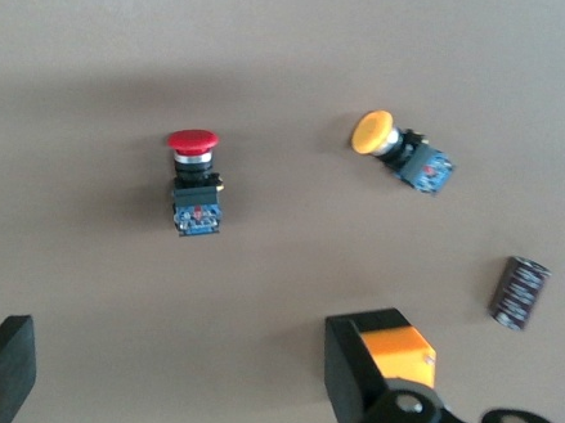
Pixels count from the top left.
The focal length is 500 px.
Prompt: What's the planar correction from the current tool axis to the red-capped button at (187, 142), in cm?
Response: Left: 1.0 cm and up: 4.2 cm.

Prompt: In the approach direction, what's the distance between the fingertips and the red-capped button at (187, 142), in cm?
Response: Approximately 21.8 cm.

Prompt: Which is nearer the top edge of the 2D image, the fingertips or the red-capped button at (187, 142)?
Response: The red-capped button at (187, 142).

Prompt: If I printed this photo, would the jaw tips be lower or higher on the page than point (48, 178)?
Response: Lower.

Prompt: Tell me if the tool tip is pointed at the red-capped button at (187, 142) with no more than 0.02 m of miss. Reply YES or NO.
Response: NO.

